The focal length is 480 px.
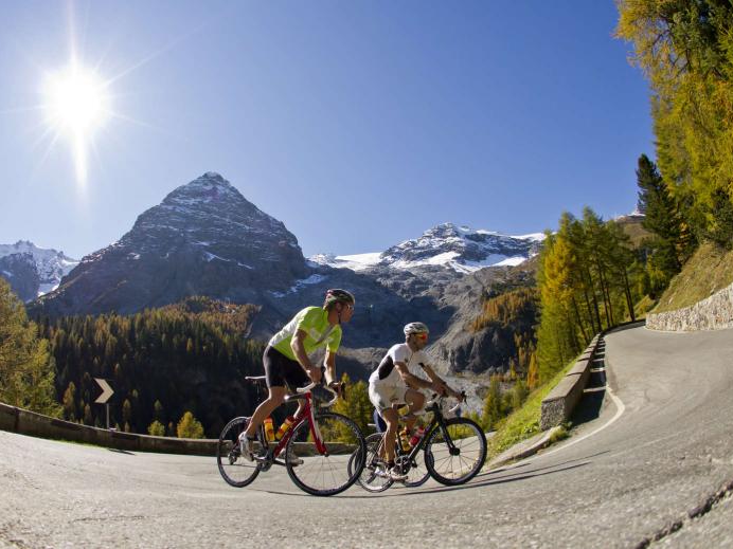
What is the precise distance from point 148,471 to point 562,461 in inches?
272

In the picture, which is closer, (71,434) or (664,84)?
(71,434)

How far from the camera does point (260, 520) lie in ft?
11.1

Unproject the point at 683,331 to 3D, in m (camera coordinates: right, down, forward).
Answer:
(14.48, 2.62, 22.35)

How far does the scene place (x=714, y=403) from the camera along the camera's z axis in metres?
5.61

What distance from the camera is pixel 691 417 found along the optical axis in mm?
5224

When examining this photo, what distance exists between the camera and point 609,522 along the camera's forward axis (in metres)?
2.22

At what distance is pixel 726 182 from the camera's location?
21.8 m

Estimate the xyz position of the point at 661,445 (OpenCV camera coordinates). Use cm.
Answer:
(242, 141, 401)

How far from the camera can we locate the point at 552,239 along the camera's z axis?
44836 millimetres

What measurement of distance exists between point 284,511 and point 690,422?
13.2ft

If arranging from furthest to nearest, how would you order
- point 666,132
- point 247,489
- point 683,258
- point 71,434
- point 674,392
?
point 683,258 → point 666,132 → point 71,434 → point 674,392 → point 247,489

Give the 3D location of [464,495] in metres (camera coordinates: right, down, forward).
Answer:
(0.83, 1.89, 4.14)

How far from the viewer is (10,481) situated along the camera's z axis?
180 inches

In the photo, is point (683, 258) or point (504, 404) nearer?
point (683, 258)

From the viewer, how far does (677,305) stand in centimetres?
2963

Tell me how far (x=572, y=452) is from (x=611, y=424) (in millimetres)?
2082

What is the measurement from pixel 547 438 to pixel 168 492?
5701 millimetres

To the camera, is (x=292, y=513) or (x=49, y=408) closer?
(x=292, y=513)

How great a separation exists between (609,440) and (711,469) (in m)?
3.35

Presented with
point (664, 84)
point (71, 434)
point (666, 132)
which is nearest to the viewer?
point (71, 434)

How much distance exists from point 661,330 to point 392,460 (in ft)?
86.8

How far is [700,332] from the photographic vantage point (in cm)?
1911
